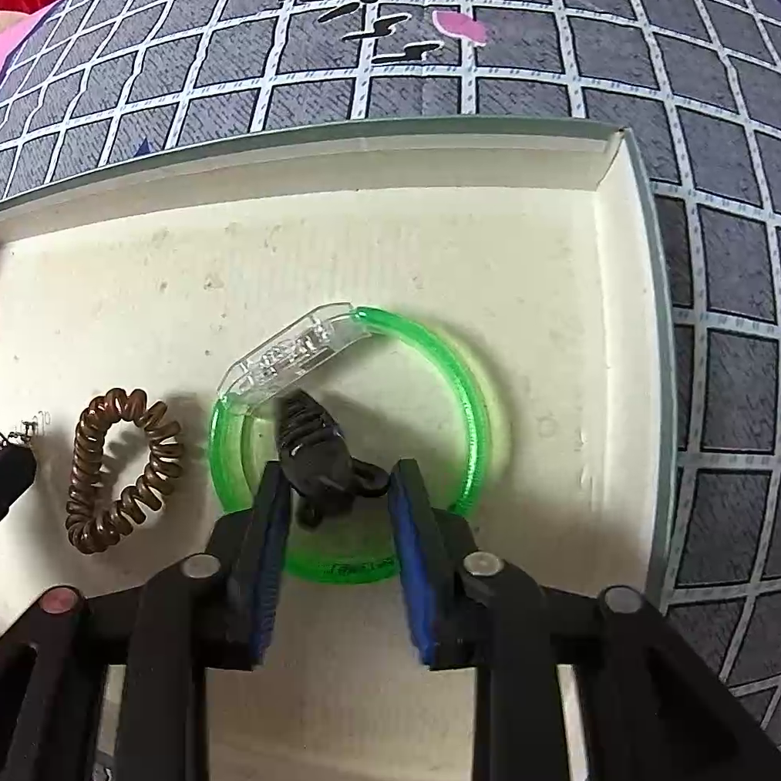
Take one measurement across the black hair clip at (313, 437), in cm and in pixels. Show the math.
Physical size ≈ 3.5 cm
Edges: (293, 393), (348, 511)
Size in pixels = √((348 − 293)² + (511 − 393)²) = 130 px
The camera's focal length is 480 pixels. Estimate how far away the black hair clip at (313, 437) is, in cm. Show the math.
Depth = focal length × physical size / size in pixels = 480 × 3.5 / 130 = 12.9 cm
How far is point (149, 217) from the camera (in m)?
0.167
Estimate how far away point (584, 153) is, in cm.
10.9
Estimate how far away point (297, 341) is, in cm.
13.8
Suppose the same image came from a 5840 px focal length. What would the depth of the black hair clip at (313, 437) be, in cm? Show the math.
Depth = focal length × physical size / size in pixels = 5840 × 3.5 / 130 = 157.2 cm
